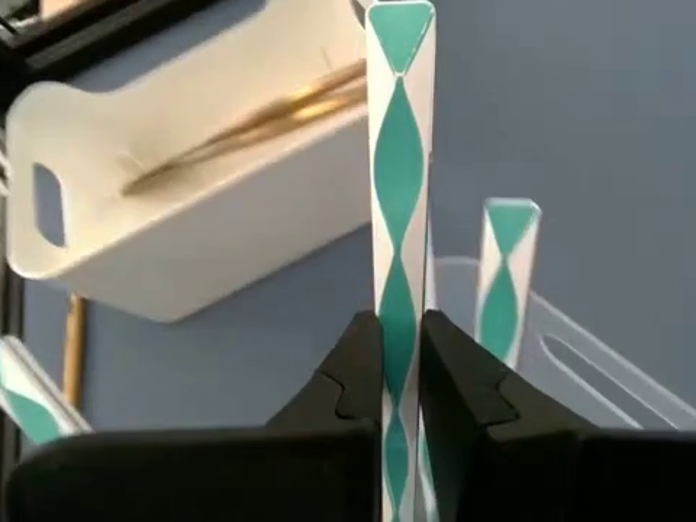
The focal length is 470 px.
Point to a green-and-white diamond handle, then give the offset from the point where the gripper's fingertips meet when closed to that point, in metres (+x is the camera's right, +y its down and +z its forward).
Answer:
(400, 174), offset (-0.002, -0.036, -0.016)

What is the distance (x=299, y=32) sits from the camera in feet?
0.96

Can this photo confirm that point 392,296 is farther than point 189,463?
Yes

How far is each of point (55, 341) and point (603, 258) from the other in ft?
1.00

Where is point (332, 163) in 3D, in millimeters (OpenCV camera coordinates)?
(-6, -42, 203)

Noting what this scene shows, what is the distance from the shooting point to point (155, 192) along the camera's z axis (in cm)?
30.4

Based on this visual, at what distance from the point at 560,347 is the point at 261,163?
14.8cm

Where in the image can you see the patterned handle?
(398, 341)

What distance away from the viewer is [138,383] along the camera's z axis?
25.5cm

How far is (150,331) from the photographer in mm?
269

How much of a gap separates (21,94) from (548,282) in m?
0.45

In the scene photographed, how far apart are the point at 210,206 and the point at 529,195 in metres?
0.16

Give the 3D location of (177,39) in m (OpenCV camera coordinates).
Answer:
(-0.144, -0.188, 0.400)

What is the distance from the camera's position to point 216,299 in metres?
0.26

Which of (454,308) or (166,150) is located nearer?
(454,308)

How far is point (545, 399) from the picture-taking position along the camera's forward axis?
6.6cm

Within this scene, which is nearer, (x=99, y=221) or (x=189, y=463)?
(x=189, y=463)

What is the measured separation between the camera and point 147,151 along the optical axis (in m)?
0.32

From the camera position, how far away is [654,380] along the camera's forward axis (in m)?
0.19
